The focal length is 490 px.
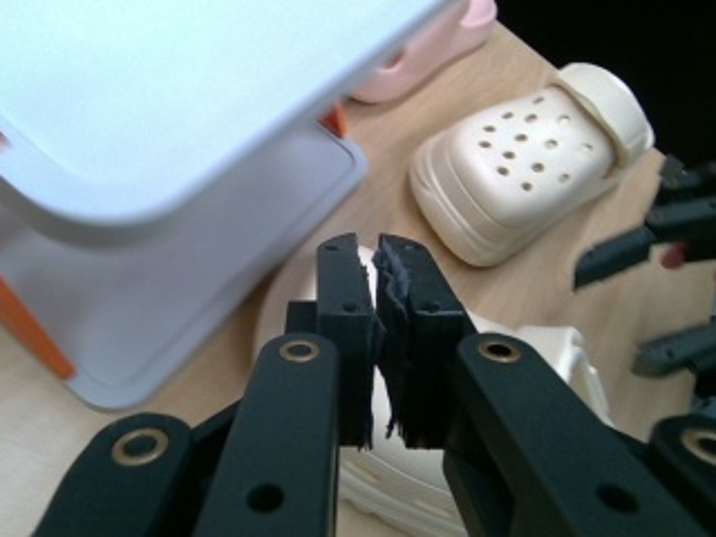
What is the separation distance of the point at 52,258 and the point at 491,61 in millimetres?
445

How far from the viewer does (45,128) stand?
0.313 ft

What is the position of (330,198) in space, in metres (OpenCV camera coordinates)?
(-0.019, -0.047, 0.324)

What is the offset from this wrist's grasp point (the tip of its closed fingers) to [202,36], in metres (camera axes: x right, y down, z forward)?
(-0.042, -0.063, 0.013)

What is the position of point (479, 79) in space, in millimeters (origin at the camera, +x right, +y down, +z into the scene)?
(117, -183, 480)

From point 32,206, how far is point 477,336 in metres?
0.083

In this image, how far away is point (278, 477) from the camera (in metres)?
0.049

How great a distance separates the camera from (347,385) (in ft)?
0.258

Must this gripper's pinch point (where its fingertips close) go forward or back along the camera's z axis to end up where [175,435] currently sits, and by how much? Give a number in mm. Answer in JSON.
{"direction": "back", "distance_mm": 55}

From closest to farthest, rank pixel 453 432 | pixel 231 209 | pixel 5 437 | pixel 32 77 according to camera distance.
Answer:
pixel 453 432
pixel 32 77
pixel 5 437
pixel 231 209

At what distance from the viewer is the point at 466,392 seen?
69 mm

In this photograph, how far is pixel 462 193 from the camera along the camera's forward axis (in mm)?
320

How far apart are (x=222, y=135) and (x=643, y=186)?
498 millimetres

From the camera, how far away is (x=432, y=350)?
0.258 feet

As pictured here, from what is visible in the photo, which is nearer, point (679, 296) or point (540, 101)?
point (540, 101)

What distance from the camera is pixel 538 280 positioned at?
37.8cm

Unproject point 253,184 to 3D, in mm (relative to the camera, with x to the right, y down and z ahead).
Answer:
(-67, -54, 306)

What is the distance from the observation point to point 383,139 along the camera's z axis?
387 millimetres

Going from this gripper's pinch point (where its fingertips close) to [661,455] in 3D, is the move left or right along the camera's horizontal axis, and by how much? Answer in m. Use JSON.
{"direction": "right", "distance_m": 0.033}

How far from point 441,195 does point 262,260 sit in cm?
12.8

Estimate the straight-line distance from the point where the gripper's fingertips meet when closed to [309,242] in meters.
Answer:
0.204

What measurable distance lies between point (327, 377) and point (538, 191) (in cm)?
29.2

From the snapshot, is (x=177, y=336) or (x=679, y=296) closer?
(x=177, y=336)

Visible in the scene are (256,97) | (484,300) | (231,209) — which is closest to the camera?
(256,97)

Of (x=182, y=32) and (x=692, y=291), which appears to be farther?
(x=692, y=291)

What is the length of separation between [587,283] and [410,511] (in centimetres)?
14.1

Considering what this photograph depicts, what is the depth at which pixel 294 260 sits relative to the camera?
0.300 m
